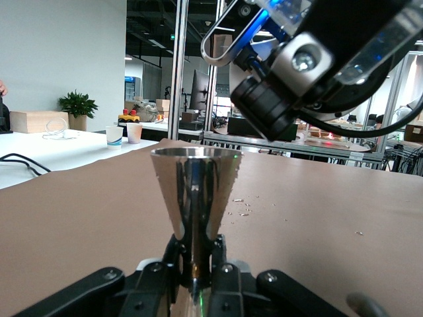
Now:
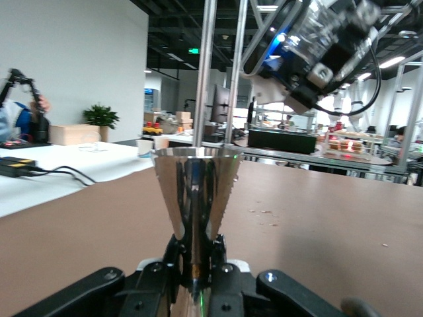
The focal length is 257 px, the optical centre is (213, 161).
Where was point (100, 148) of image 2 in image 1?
[66, 136]
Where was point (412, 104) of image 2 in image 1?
[390, 93]
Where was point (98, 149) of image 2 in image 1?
[65, 137]
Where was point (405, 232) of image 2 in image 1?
[382, 219]
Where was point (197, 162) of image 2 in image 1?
moved
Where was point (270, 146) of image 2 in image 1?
[251, 133]
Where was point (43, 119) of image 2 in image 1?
[1, 104]
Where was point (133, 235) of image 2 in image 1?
[79, 230]
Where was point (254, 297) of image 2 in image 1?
on the gripper
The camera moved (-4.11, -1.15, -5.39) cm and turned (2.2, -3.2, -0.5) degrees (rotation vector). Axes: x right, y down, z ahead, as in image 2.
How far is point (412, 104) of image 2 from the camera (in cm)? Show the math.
In image 1: (390, 93)
Lens distortion: small
Corrected for the turn = (390, 93) rotated by (-2.2, 3.2, 0.5) degrees = (411, 103)
Parallax in x = 411 − 412 = -1 px, too small to triangulate
Depth by eye ≈ 156.9 cm
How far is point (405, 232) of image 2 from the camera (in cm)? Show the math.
In image 1: (382, 219)
Lens distortion: small
Corrected for the turn = (382, 219) rotated by (-2.2, 3.2, 0.5) degrees = (405, 234)
Parallax in y = 234 − 232 = 2 px, too small to triangulate
Depth by eye ≈ 57.2 cm
